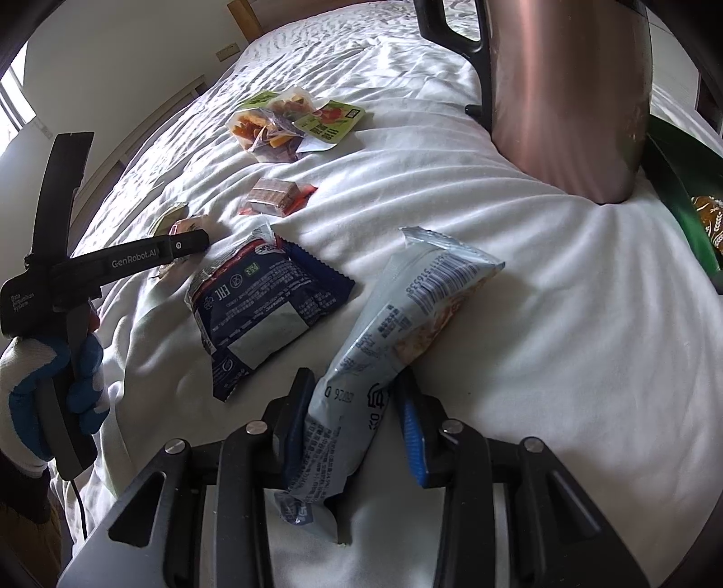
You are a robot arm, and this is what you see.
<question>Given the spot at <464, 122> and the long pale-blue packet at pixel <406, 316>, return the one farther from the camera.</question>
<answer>spot at <464, 122></answer>
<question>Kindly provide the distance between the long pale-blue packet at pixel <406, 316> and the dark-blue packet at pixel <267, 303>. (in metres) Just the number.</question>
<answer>0.075</answer>
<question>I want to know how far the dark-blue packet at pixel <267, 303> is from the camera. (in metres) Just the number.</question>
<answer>0.132</answer>
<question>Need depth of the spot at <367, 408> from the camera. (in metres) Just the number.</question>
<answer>0.097</answer>
